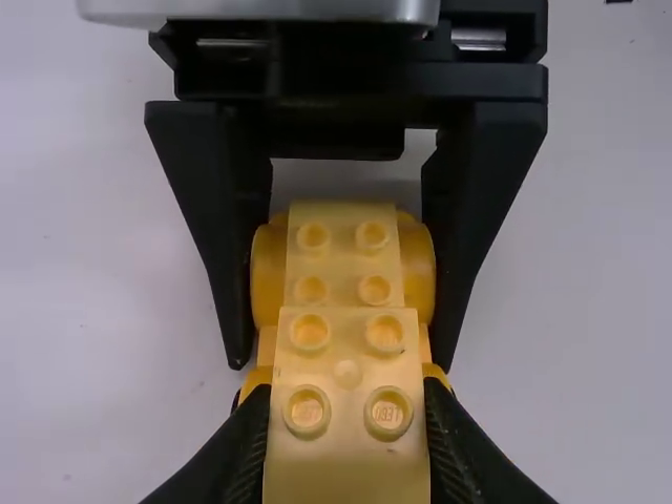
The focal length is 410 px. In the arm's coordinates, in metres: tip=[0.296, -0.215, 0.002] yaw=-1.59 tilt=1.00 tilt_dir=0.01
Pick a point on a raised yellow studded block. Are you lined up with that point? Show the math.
Raised yellow studded block: pixel (348, 362)
Spot straight below the gripper: (347, 404)
Error right in the image ≈ 0.001 m
Error up in the image ≈ 0.006 m
Image right, in the arm's axes = (cos(yaw), sin(yaw)) = (cos(-1.59), sin(-1.59)) = (-0.019, -1.000)
Image up, in the arm's axes = (-sin(yaw), cos(yaw)) = (1.000, -0.019)
Move = error right × image right + error up × image up = 0.001 × (-0.019, -1.000) + 0.006 × (1.000, -0.019) = (0.006, -0.001) m
Goal = tip + move = (0.296, -0.215) + (0.006, -0.001) = (0.302, -0.216) m
Length of the move = √(0.006² + (-0.001)²) = 0.006 m
Lined up (within 0.02 m)? 0.006 < 0.02, so yes
